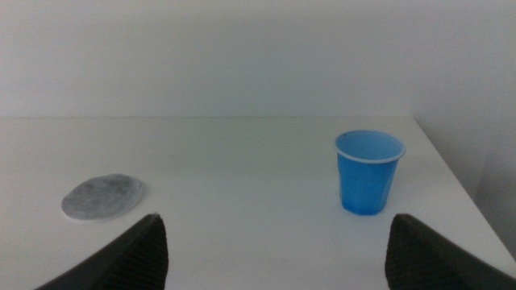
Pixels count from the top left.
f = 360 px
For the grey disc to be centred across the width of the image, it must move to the right.
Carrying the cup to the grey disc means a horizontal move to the left in the frame.
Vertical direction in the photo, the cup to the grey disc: down.
